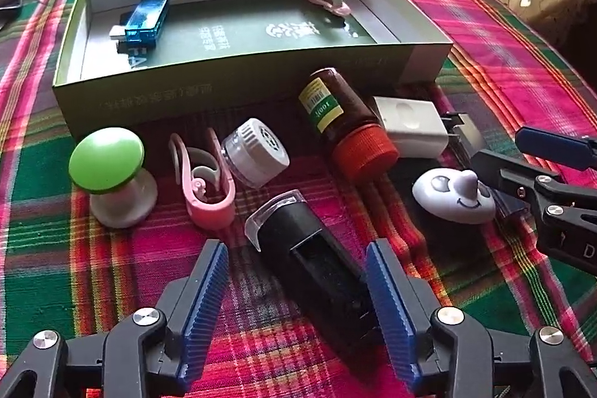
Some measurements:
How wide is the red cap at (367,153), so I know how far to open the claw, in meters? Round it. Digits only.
0.03
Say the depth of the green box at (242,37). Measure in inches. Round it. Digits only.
9
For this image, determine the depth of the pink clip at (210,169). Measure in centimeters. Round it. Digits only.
15
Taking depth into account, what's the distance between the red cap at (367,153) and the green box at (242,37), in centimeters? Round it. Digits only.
14
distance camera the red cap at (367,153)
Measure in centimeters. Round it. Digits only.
16
